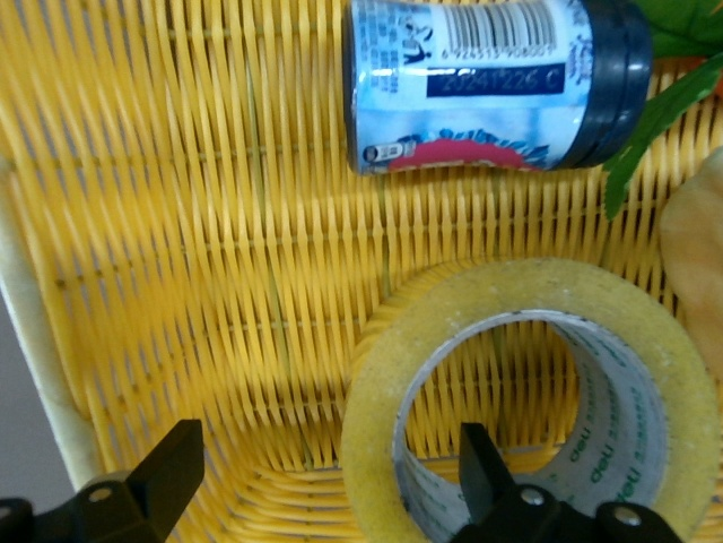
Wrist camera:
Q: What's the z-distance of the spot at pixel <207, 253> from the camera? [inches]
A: 6.5 inches
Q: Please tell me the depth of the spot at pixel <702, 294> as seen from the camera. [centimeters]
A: 15.4 centimeters
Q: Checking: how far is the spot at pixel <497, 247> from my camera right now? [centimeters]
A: 17.1 centimeters
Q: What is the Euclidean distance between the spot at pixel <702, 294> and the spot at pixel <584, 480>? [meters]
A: 0.078 meters
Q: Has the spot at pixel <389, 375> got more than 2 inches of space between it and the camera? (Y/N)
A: Y
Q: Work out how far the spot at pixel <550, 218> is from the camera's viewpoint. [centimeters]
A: 16.5 centimeters
